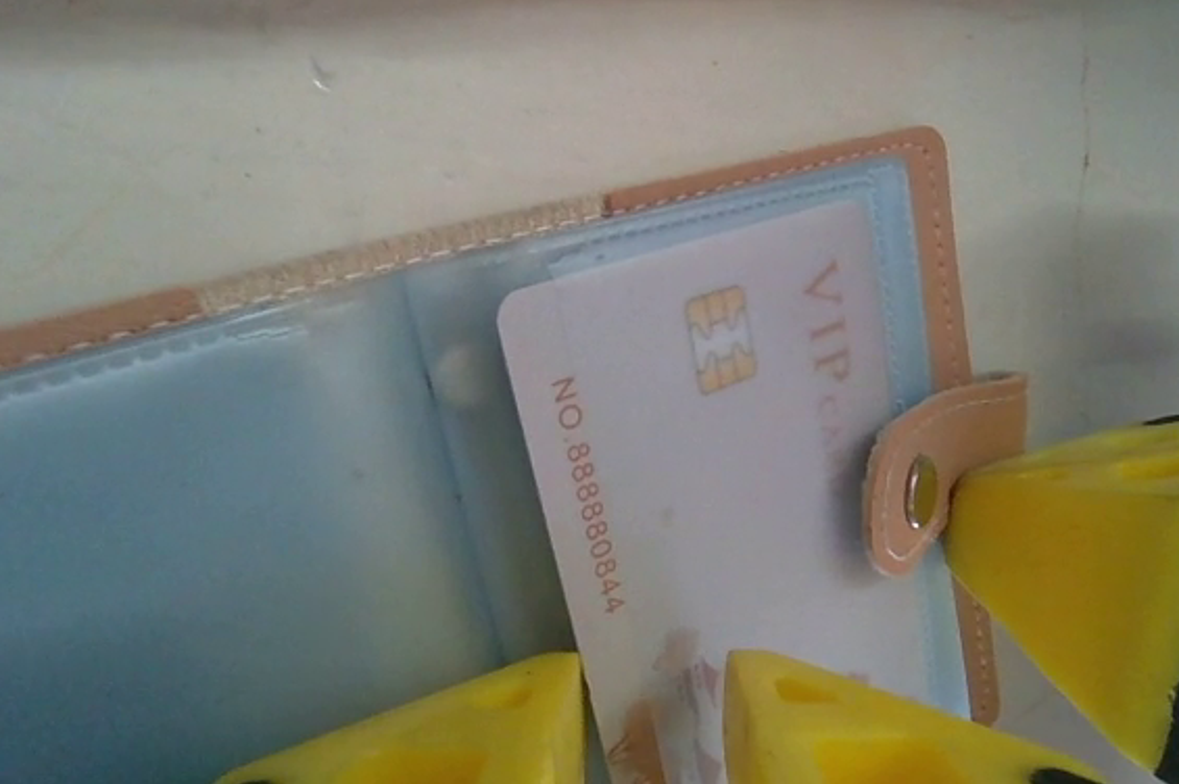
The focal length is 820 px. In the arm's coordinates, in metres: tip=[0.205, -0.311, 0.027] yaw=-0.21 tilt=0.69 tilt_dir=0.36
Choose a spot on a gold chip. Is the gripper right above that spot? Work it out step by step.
Gold chip: pixel (718, 340)
Going straight down, the gripper lands at: (634, 679)
Error right in the picture ≈ 0.012 m
Error up in the picture ≈ 0.039 m
Picture right, in the arm's axes = (cos(yaw), sin(yaw)) = (cos(-0.21), sin(-0.21)) = (0.978, -0.208)
Picture up, in the arm's axes = (-sin(yaw), cos(yaw)) = (0.208, 0.978)
Move = error right × picture right + error up × picture up = 0.012 × (0.978, -0.208) + 0.039 × (0.208, 0.978) = (0.020, 0.036) m
New position = tip + move = (0.205, -0.311) + (0.020, 0.036) = (0.225, -0.275) m
Distance to move = √(0.020² + 0.036²) = 0.041 m
Lined up (within 0.02 m)? 0.041 ≥ 0.02, so no
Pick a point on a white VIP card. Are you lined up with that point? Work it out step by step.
White VIP card: pixel (681, 493)
Going straight down, the gripper lands at: (634, 679)
Error right in the picture ≈ 0.007 m
Error up in the picture ≈ 0.022 m
Picture right, in the arm's axes = (cos(yaw), sin(yaw)) = (cos(-0.21), sin(-0.21)) = (0.978, -0.208)
Picture up, in the arm's axes = (-sin(yaw), cos(yaw)) = (0.208, 0.978)
Move = error right × picture right + error up × picture up = 0.007 × (0.978, -0.208) + 0.022 × (0.208, 0.978) = (0.011, 0.020) m
New position = tip + move = (0.205, -0.311) + (0.011, 0.020) = (0.216, -0.291) m
Distance to move = √(0.011² + 0.020²) = 0.023 m
Lined up (within 0.02 m)? 0.023 ≥ 0.02, so no
